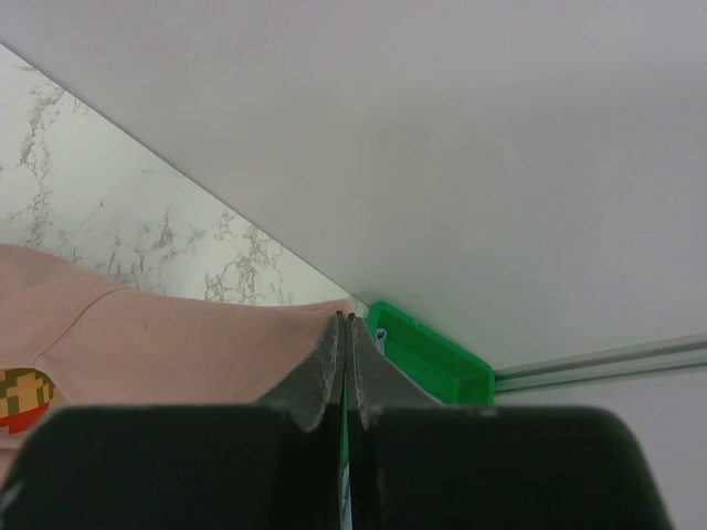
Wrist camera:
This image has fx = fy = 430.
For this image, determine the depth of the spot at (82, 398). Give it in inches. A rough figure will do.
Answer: 10
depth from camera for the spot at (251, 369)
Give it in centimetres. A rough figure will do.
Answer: 21
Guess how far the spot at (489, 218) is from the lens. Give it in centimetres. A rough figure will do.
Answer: 43
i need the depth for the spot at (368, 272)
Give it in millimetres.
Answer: 562
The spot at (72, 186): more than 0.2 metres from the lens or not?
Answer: Yes.
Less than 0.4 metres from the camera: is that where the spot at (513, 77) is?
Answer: Yes.
